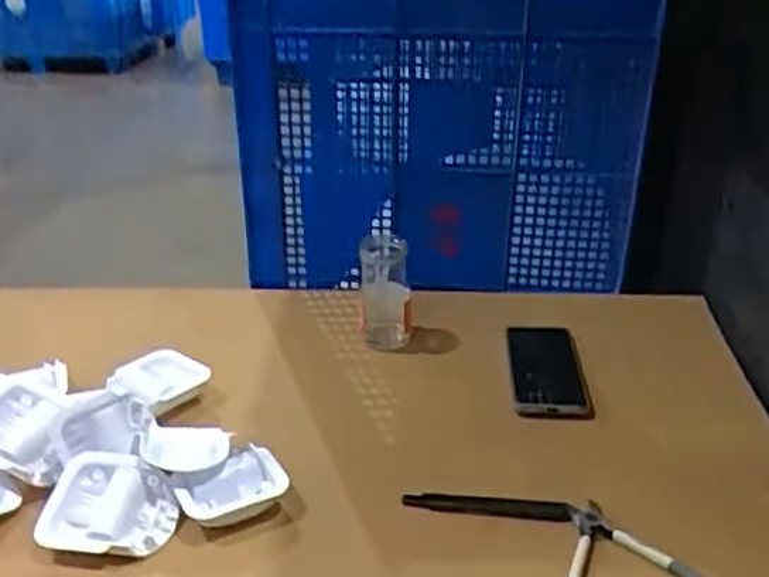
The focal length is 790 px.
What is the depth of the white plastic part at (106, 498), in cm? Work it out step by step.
Edges: (38, 517), (179, 517)
Actual span: about 11.7 cm
Apparent span = 179 - 38 = 141 px
Distance from the camera = focal length * actual span / apparent span = 790 * 11.7 / 141 = 65.6 cm
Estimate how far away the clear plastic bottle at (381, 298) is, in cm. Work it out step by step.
Edges: (384, 233), (388, 351)
Actual span: about 13.5 cm
Apparent span = sqrt((388 - 384)^2 + (351 - 233)^2) = 118 px
Distance from the camera = focal length * actual span / apparent span = 790 * 13.5 / 118 = 90.4 cm
